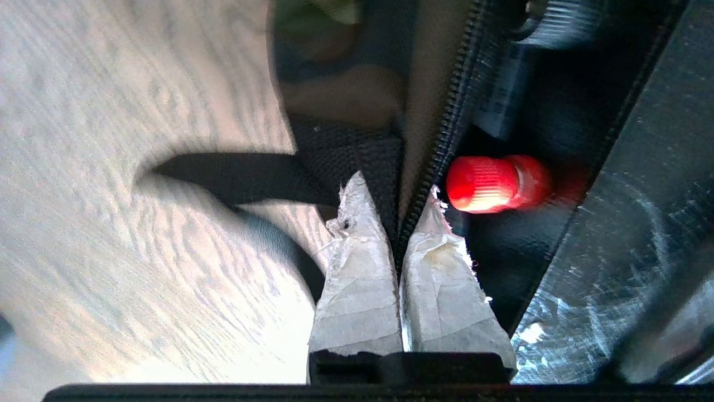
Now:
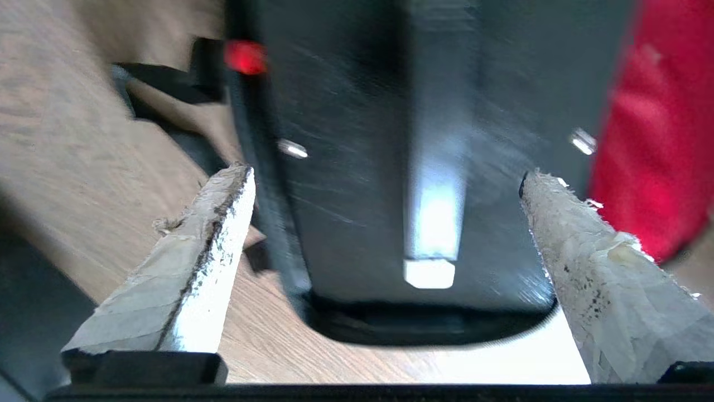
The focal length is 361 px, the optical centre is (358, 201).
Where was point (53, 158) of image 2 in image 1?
out of view
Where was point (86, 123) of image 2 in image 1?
[29, 91]
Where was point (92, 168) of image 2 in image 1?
[24, 145]
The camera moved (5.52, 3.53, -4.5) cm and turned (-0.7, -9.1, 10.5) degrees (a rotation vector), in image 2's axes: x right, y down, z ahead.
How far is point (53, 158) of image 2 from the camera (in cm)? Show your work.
Same point in image 1: out of view, so can't triangulate
Estimated depth ≈ 41.2 cm
